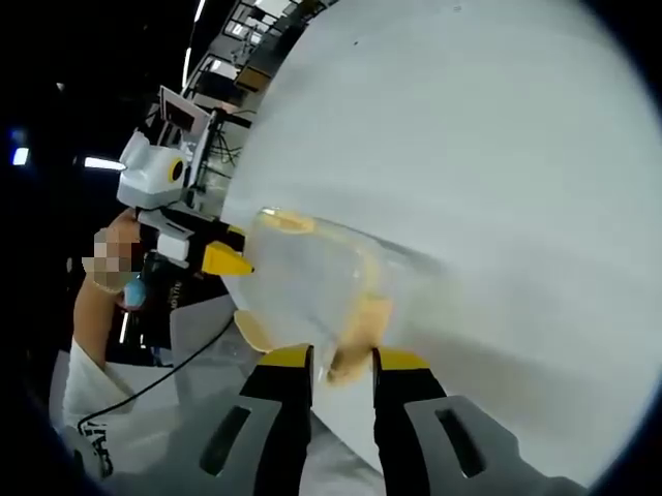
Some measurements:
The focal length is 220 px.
[request] Which sits in front relative to the camera, the point at <447, 320> or the point at <327, 406>?
(A) the point at <447, 320>
(B) the point at <327, 406>
[reply] A
[request] For this photo, is the point at <317, 76> or the point at <440, 330> closer to the camera?
(A) the point at <440, 330>
(B) the point at <317, 76>
[reply] A
[request] Any idea how far the point at <317, 76> is from the point at <497, 157>?
(A) 0.05 meters
(B) 0.10 meters
(C) 0.20 meters
(D) 0.41 meters
[reply] D
[request] Does the point at <456, 258> appear closer to the camera than the point at <510, 332> in this picture?
(A) No
(B) Yes
[reply] A
[request] Estimate the distance between the camera and the point at <497, 157>.
(A) 0.24 meters
(B) 0.49 meters
(C) 1.00 meters
(D) 0.12 meters
[reply] D
[request] Roughly how far is the point at <440, 330> from the point at <456, 258> in the actual scene?
(A) 0.05 meters
(B) 0.03 meters
[reply] A
[request] Give me the direct distance from the point at <510, 332> to the point at <447, 320>.
(A) 0.01 meters
(B) 0.02 meters
(C) 0.03 meters
(D) 0.05 meters
[reply] D
